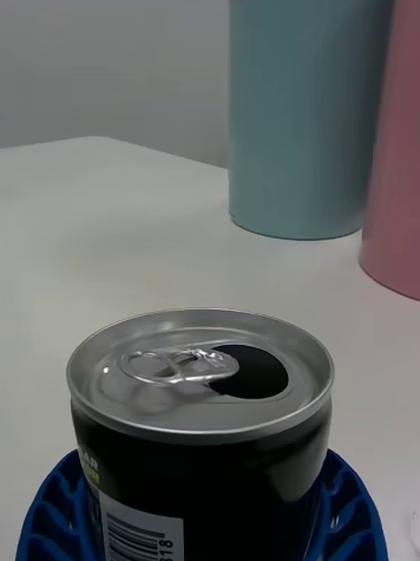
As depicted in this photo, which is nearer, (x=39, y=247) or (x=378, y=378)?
(x=378, y=378)

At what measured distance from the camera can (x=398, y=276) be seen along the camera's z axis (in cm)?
36.4

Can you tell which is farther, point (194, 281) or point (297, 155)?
point (297, 155)

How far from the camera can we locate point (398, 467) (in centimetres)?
21.3

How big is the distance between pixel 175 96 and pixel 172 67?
3.65 inches

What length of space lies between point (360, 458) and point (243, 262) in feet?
0.751

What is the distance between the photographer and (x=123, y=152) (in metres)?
0.851

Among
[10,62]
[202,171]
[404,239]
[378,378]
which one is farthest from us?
[10,62]

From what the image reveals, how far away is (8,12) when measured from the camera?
1.255 meters

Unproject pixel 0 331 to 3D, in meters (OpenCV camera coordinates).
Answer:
(-0.144, 0.035, 0.313)

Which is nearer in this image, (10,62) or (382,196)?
(382,196)

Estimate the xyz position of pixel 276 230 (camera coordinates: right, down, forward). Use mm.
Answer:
(66, -49, 469)

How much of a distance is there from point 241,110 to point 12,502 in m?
0.379

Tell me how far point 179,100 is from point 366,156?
1.376 meters

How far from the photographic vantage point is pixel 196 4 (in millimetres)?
1589

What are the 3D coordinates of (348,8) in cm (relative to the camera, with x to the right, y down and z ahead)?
(11.0, -21.6, 37.5)

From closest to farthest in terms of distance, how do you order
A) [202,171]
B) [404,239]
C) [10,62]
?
[404,239], [202,171], [10,62]

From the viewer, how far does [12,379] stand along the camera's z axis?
26.7cm

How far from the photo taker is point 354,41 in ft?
1.275

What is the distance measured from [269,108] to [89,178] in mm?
349

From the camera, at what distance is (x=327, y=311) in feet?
1.123

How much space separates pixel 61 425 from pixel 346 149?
34.3cm

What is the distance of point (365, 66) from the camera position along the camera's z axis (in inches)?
15.77
